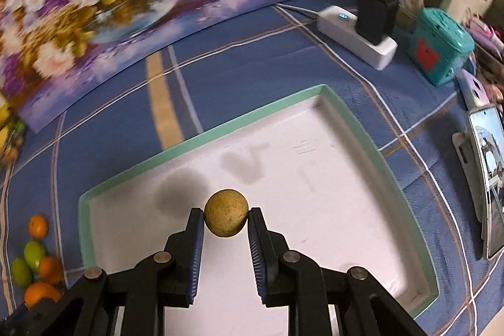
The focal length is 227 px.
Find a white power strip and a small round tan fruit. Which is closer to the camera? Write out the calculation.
White power strip: at (353, 32), depth ≈ 22.5 cm
Small round tan fruit: at (226, 213), depth ≈ 11.6 cm
Compare the depths: 11.6 < 22.5
Answer: small round tan fruit
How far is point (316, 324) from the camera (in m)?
0.046
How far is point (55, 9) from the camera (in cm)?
22.2
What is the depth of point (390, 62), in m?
0.224
